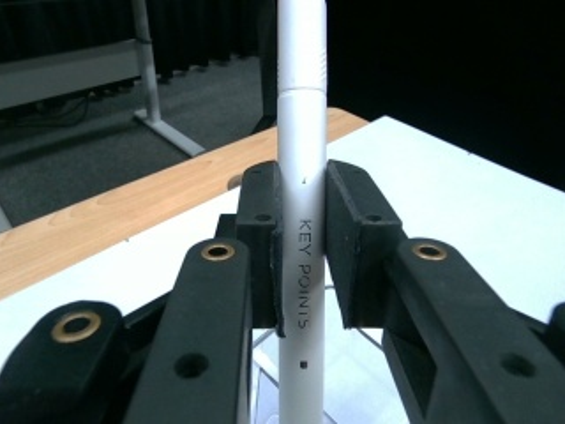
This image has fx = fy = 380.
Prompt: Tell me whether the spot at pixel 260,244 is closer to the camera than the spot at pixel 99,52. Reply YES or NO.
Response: YES

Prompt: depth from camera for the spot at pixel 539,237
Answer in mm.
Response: 370 mm

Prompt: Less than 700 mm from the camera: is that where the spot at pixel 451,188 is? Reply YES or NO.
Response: YES

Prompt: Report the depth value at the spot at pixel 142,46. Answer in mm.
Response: 1594 mm

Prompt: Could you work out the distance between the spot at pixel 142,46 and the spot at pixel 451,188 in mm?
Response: 1553 mm

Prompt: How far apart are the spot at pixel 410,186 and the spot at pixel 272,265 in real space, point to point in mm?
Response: 374 mm

